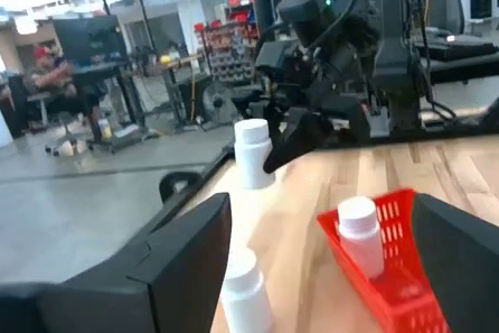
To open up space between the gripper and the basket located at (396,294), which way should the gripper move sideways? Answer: left
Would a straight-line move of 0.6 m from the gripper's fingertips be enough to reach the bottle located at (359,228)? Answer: Yes.
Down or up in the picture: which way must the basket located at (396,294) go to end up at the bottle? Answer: up
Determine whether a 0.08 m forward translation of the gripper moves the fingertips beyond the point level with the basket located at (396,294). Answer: No.
